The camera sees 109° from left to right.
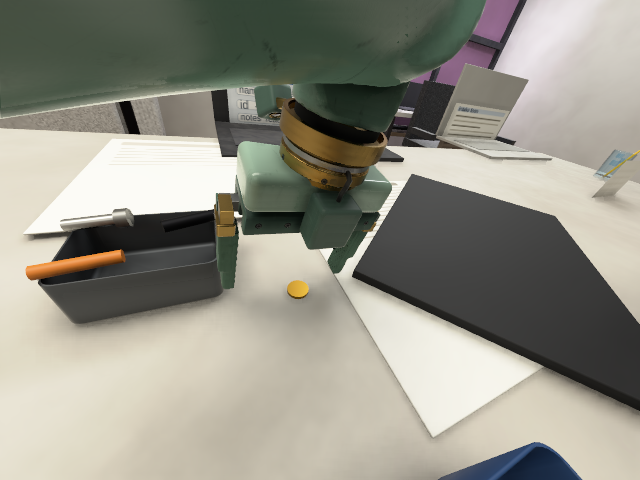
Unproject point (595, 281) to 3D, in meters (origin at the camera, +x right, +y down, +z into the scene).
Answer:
(0.428, 0.065, 0.355)

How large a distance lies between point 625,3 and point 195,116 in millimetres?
4130

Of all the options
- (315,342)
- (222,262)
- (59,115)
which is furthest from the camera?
(59,115)

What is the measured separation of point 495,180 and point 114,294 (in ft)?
3.299

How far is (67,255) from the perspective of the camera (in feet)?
0.696

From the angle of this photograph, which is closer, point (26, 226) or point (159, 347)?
point (159, 347)

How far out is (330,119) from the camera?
118 millimetres

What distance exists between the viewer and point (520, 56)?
9.140 feet

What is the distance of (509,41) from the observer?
2.867 meters

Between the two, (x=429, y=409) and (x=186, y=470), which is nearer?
(x=186, y=470)

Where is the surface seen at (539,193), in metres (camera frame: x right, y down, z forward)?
(0.707, -0.150, 0.735)

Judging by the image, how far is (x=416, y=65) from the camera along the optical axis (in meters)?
0.095

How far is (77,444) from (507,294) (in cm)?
43.8

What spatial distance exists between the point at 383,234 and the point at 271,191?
0.895 feet

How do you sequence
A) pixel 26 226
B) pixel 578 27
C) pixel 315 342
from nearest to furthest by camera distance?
pixel 315 342, pixel 26 226, pixel 578 27

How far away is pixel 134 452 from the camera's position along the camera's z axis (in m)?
0.150

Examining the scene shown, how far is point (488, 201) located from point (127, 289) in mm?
704

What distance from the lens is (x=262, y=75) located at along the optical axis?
0.057 metres

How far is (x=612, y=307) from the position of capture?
311 mm

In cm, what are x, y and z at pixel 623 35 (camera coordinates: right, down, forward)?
(278.4, -187.6, 209.4)

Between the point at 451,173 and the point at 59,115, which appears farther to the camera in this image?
the point at 59,115

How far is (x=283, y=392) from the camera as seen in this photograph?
19.0 cm

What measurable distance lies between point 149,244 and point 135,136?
1.710 ft
